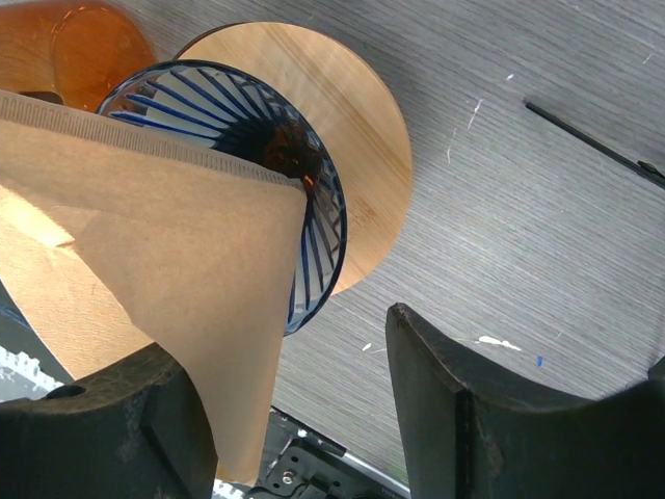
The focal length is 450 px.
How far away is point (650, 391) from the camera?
37 millimetres

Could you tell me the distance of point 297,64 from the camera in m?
0.17

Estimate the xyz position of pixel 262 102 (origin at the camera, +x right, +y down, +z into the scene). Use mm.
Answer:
(-22, -45, 138)

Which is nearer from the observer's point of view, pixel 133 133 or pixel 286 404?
pixel 133 133

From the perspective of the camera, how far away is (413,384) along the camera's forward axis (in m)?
0.11

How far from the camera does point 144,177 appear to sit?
112mm

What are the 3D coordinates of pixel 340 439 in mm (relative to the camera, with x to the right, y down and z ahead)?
(6, 155, 364)

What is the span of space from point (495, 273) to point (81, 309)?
9.27 inches

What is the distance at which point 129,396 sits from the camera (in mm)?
69

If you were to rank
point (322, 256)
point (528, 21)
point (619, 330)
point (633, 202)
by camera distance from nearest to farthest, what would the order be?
point (322, 256), point (528, 21), point (633, 202), point (619, 330)

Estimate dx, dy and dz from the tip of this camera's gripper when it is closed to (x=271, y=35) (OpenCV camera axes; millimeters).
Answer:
(-16, -101, 21)

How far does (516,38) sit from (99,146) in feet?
0.70

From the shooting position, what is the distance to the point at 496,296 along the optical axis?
0.948 feet

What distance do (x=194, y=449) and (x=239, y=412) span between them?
23mm

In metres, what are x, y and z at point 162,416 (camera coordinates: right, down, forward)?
(-0.029, 0.029, 0.076)

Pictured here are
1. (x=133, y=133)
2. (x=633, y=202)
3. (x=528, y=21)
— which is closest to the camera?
(x=133, y=133)

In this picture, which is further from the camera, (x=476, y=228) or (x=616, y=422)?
(x=476, y=228)

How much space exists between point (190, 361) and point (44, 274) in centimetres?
5.6

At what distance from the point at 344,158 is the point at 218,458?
0.12 m

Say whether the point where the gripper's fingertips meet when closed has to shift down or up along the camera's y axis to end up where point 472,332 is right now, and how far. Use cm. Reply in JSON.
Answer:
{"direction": "down", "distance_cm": 3.5}

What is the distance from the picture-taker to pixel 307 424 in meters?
0.37

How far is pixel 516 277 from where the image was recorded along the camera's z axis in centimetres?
28.1

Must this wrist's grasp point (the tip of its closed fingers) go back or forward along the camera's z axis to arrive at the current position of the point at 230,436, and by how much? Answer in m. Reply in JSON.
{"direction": "back", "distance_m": 0.033}

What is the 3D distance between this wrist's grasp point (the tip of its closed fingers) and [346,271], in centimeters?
5.3

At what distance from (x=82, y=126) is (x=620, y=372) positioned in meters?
0.32

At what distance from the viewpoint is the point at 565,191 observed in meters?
0.26

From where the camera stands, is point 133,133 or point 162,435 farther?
point 133,133
